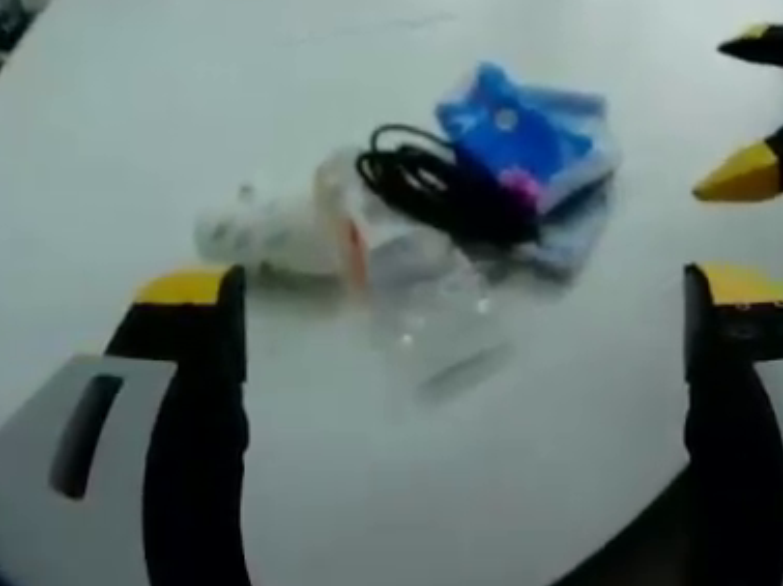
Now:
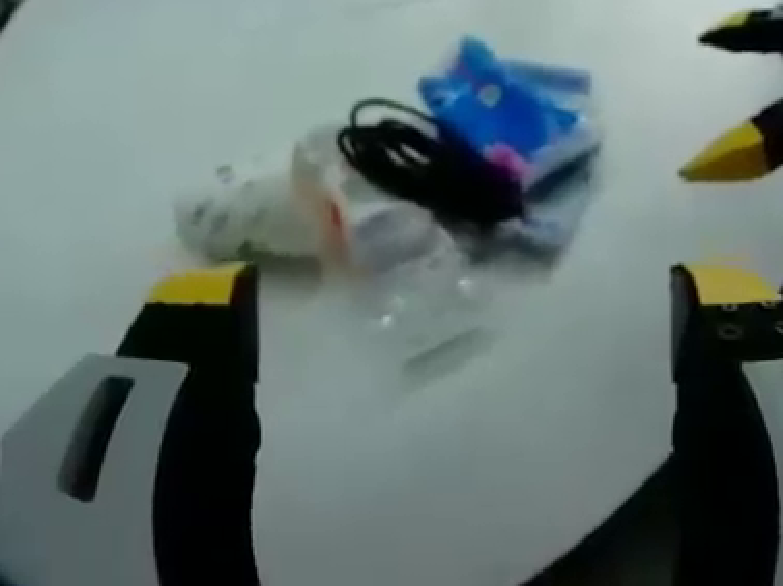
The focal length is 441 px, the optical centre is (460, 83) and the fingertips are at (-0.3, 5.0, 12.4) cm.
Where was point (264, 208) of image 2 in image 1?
[285, 228]
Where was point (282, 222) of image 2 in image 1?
[304, 243]
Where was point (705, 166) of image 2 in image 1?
[719, 186]
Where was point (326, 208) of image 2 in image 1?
[346, 230]
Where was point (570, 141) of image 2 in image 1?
[585, 167]
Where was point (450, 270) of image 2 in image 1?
[468, 292]
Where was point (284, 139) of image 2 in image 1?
[306, 162]
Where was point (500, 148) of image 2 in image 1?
[516, 172]
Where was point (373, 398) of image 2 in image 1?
[390, 413]
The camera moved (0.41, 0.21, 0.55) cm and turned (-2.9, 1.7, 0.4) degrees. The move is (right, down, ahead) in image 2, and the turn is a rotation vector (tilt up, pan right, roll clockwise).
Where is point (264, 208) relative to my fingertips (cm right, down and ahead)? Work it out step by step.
Match in image 1: (285, 228)
Lens distortion: too large to triangulate
Estimated depth: about 21.5 cm
Right of the camera: about -10.7 cm
Down from the camera: about 6.8 cm
Offset = (right, down, depth) - fingertips = (-10.7, 6.8, 21.5) - (-0.3, 5.0, 12.4) = (-10.4, 1.8, 9.1) cm
Between the fingers? no
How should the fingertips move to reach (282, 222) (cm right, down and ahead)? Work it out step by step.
Match in image 1: (304, 243)
Lens distortion: too large to triangulate
Estimated depth: about 21.7 cm
Right of the camera: about -9.7 cm
Down from the camera: about 7.6 cm
Offset = (right, down, depth) - fingertips = (-9.7, 7.6, 21.7) - (-0.3, 5.0, 12.4) = (-9.4, 2.6, 9.3) cm
Between the fingers? no
